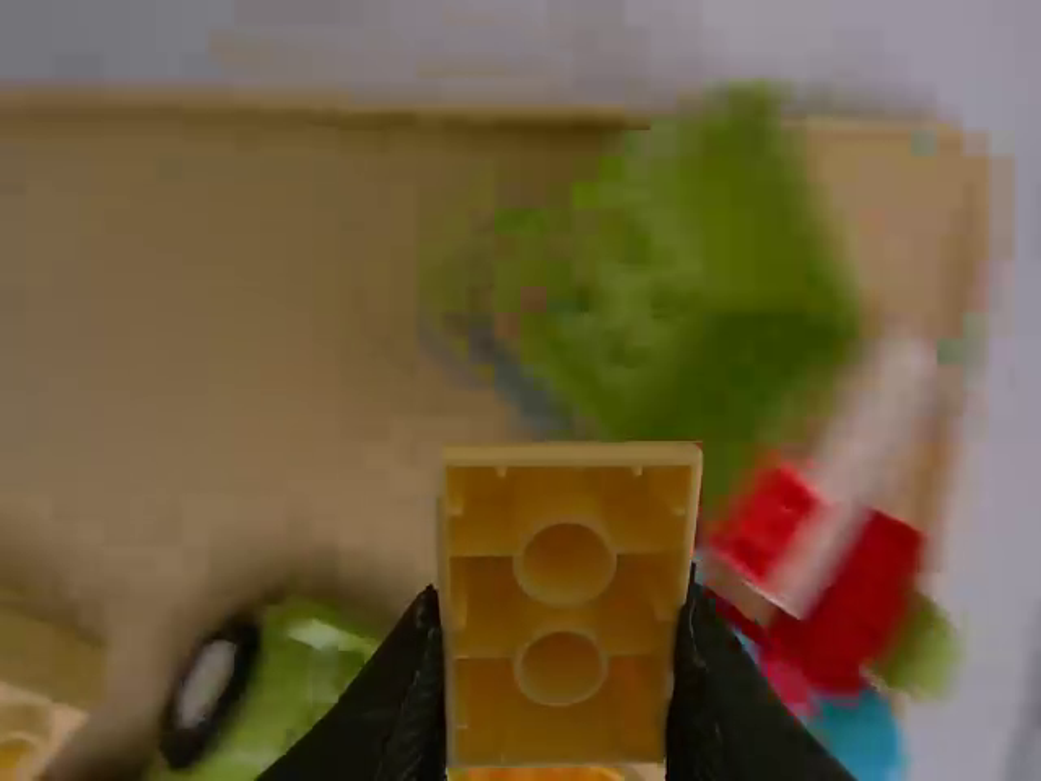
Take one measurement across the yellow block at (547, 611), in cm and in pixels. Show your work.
True span ≈ 3.0 cm
Edges: (441, 611), (679, 611)
Span in pixels = 679 - 441 = 238 px
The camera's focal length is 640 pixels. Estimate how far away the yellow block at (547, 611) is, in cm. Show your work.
Distance = focal length × true span / span in pixels = 640 × 3.0 / 238 = 8.1 cm
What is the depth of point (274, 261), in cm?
12.1
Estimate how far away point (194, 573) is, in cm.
13.1
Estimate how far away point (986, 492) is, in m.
0.27
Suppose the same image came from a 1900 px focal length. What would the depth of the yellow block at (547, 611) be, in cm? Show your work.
Distance = focal length × true span / span in pixels = 1900 × 3.0 / 238 = 23.9 cm
